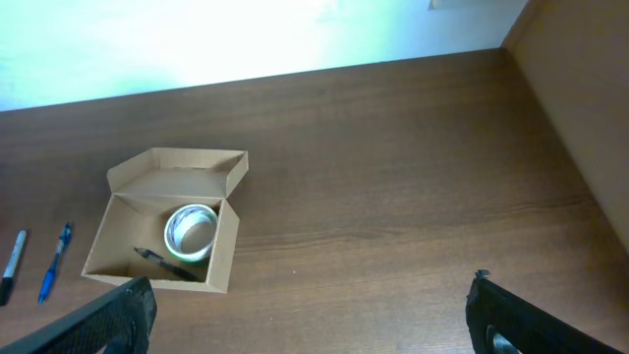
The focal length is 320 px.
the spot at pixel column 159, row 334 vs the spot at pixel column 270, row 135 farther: the spot at pixel column 270, row 135
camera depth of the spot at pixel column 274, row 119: 70 centimetres
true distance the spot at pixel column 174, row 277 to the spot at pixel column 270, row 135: 33 centimetres
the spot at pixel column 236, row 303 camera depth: 53 centimetres
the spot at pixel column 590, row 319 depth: 50 centimetres
